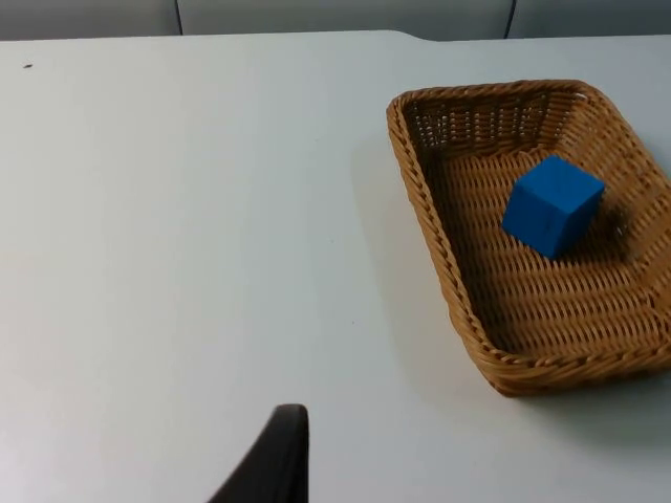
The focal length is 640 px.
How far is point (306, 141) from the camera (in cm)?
62.6
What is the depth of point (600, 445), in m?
0.425
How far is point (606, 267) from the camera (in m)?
0.516
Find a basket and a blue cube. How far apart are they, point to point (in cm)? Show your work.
Basket: pixel (543, 325), depth ~ 47.7 cm
Blue cube: pixel (553, 203), depth ~ 48.2 cm
Difference in the image plane ~ 9.1 cm
Depth difference = 48.2 - 47.7 = 0.5 cm
Straight-line distance = sqrt(difference in the image plane**2 + depth difference**2) = sqrt(9.1**2 + 0.5**2) = 9.1 cm
